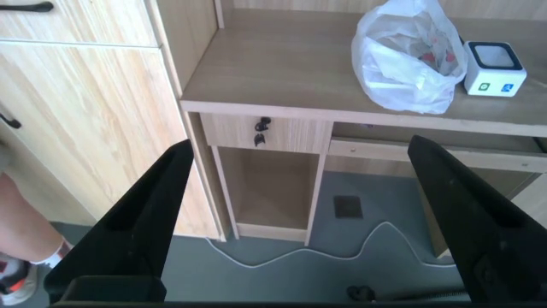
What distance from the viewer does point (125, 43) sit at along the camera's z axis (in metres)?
0.472

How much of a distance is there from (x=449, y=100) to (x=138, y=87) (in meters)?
0.593

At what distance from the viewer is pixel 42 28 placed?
46.5cm

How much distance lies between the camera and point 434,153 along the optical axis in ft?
0.367

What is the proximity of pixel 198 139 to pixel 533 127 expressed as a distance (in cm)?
67.0

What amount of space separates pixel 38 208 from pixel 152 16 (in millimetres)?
853

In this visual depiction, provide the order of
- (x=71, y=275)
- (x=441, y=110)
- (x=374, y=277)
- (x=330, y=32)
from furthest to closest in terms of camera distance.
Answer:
(x=374, y=277)
(x=330, y=32)
(x=441, y=110)
(x=71, y=275)

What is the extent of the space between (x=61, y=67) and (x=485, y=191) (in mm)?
657

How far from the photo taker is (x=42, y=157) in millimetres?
727

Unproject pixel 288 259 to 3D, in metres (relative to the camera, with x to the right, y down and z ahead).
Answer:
(0.056, 0.331, 1.010)

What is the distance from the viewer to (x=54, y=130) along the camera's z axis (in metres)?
0.644

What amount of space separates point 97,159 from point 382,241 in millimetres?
962

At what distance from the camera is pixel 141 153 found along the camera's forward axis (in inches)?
26.65

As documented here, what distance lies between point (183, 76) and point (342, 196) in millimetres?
815

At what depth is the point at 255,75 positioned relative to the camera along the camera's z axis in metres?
0.603

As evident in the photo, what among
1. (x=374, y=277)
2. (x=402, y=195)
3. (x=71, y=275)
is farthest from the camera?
(x=402, y=195)

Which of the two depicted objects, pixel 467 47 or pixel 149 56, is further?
pixel 467 47

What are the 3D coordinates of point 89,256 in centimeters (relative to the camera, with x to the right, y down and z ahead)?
(-4.9, 2.4, 7.6)

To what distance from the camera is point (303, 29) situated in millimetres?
725

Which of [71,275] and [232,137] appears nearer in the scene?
[71,275]

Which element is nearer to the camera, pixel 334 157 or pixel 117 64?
pixel 117 64

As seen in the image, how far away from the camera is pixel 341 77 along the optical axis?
60.2 cm

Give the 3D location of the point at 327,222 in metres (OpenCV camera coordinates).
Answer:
(0.212, 0.214, 1.092)
